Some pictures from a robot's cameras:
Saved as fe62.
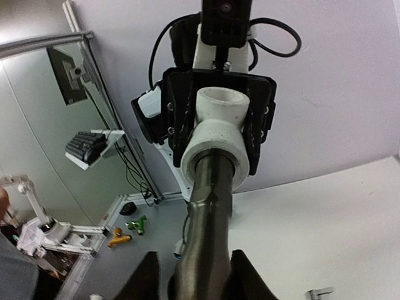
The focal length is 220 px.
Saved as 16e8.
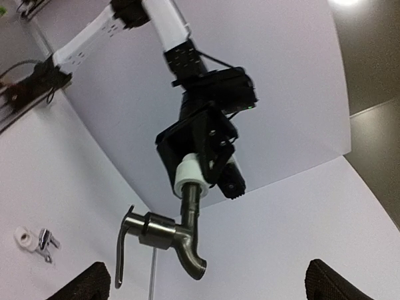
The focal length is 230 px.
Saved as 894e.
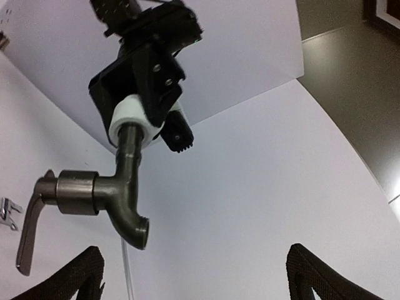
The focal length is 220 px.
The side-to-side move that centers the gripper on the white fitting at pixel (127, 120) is 5.5cm to the left.
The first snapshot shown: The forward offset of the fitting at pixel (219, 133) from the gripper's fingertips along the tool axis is 4.6cm.
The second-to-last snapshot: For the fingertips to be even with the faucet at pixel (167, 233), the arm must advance 7.5cm.
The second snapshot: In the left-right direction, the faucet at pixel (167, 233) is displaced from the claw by 3.6cm to the left.
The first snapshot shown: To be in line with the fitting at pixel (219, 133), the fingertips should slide 1.1cm to the right.
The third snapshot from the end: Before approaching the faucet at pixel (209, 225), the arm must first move 0.3cm to the right and 2.7cm up.
